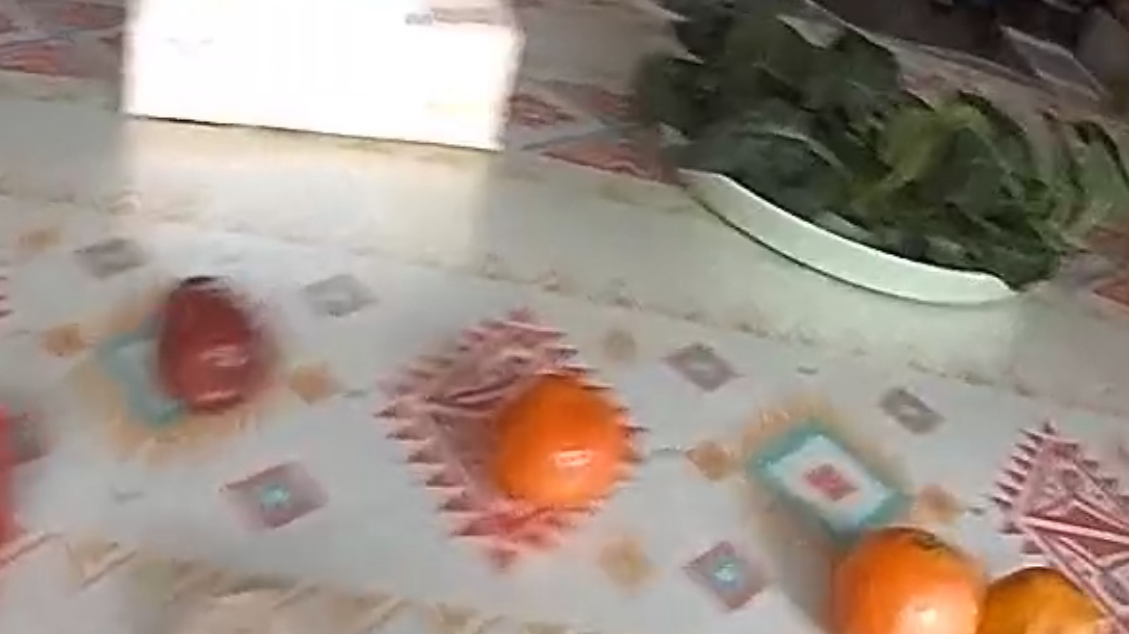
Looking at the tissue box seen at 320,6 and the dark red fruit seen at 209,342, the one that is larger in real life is the tissue box.
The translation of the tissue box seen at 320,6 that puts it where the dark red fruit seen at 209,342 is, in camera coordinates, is 0 cm to the left, 13 cm down and 11 cm back.
